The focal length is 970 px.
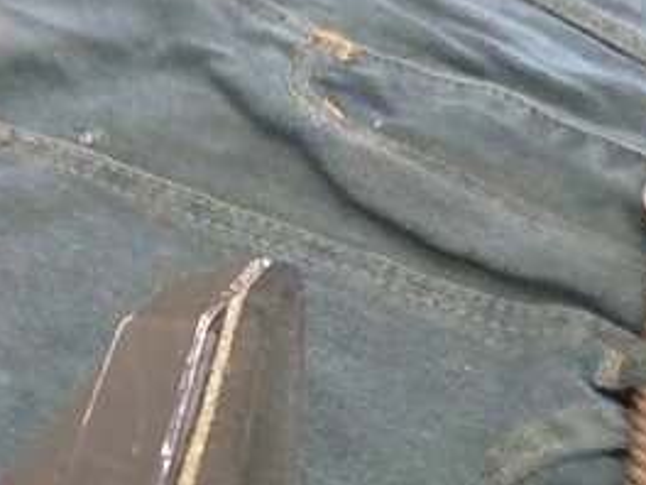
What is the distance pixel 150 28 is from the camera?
31.5 cm

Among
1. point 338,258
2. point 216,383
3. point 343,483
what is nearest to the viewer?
point 216,383

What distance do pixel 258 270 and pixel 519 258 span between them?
17.0 centimetres

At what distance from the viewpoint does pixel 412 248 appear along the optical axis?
0.25 m

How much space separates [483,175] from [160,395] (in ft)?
0.69

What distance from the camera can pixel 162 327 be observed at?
0.08 metres

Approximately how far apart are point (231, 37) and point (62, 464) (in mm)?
259

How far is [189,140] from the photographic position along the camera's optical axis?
0.28 metres

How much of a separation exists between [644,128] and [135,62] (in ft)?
0.52

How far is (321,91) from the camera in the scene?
294 millimetres

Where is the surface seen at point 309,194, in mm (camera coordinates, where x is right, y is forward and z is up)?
(-3, 267, 13)

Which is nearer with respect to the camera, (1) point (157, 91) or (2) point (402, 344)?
(2) point (402, 344)

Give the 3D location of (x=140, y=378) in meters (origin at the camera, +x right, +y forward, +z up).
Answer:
(-0.014, 0.073, -0.010)

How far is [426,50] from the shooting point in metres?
0.31

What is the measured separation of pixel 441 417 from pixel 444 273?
0.155ft

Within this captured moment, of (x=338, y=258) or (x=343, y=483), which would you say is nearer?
(x=343, y=483)

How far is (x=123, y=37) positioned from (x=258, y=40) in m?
0.04

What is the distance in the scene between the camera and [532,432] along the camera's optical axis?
20.7 centimetres

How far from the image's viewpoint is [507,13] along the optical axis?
1.111 feet

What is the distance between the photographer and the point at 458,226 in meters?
0.26

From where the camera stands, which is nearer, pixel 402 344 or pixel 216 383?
pixel 216 383

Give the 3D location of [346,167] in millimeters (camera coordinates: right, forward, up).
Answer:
(7, 272, 21)

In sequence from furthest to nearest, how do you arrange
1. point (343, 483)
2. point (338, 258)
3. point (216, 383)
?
point (338, 258) > point (343, 483) > point (216, 383)
